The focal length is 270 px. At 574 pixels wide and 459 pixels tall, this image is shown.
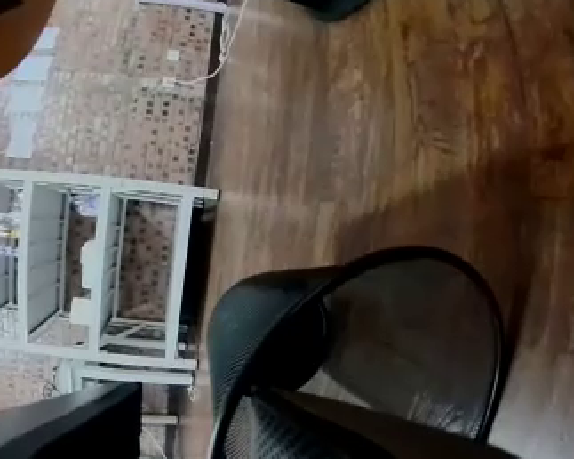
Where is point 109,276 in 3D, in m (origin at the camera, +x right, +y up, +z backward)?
(-1.010, -0.263, -1.294)

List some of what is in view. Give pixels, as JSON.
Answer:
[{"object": "black mesh wastebasket", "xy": [390, 354]}]

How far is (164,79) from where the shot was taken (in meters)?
1.678

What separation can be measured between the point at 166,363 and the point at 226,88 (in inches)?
61.75

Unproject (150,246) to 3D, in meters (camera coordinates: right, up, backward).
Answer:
(-0.920, -0.104, -1.654)

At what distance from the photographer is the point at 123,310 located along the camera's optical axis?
157.2cm

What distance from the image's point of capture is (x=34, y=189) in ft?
3.057

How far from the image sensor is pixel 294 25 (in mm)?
646

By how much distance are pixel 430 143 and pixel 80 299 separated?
59.50 inches

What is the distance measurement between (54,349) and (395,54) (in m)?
1.646

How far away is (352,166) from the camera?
408 millimetres

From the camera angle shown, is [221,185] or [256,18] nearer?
[256,18]

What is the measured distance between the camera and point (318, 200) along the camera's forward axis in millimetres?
484

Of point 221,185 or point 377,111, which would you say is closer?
point 377,111

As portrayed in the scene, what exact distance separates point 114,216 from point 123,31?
1.484 m

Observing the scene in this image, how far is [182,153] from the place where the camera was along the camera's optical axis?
1739 mm

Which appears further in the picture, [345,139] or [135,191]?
[135,191]

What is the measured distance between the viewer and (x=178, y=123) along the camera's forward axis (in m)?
1.725
